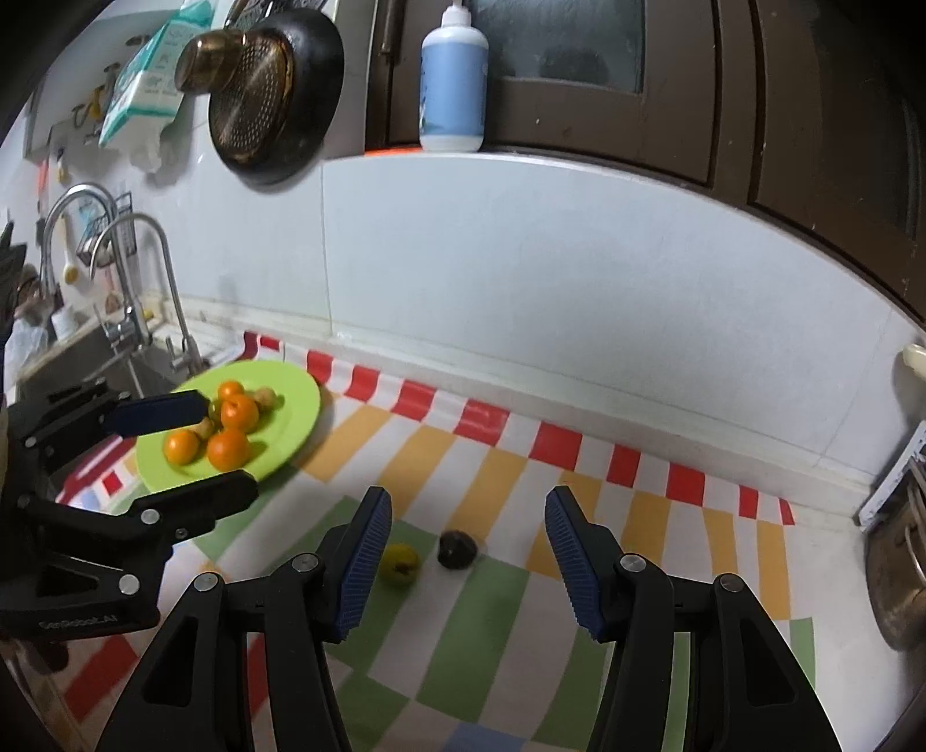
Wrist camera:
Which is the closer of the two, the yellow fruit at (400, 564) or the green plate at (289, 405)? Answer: yellow fruit
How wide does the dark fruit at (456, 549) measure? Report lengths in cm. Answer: 2.6
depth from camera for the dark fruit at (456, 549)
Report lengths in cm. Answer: 21.2
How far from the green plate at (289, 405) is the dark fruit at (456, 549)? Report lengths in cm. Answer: 23.0
